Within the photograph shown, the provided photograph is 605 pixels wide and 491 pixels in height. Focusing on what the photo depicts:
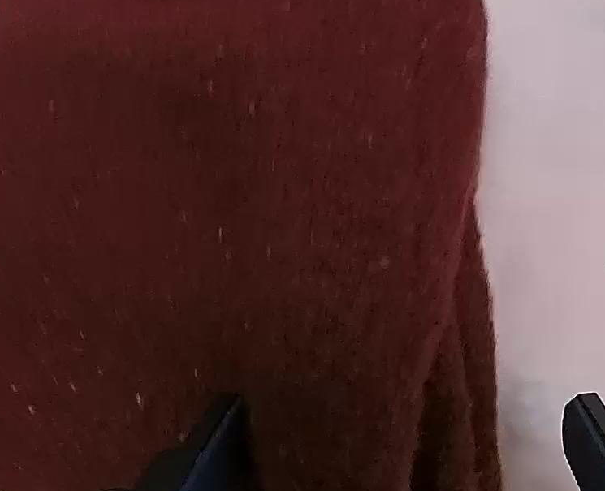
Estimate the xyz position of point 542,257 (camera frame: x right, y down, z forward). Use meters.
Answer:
(0.089, 0.004, 0.173)

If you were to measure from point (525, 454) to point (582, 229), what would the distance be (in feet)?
0.293

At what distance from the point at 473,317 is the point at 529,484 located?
0.219 ft

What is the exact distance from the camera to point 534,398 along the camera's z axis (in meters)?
0.160

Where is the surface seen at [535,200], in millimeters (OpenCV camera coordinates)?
(90, -18, 179)

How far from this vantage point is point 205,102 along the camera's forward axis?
182mm

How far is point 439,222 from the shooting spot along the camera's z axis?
0.160 meters

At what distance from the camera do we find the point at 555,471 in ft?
0.492

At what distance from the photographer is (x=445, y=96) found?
0.585 feet

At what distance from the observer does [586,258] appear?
168mm

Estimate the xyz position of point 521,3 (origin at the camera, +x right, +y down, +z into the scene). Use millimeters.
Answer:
(100, -119, 205)

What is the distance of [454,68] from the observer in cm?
18.2

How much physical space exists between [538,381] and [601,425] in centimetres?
8.4

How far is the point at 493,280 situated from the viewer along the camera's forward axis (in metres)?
0.175

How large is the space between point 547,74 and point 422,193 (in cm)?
9.2

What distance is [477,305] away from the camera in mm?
160
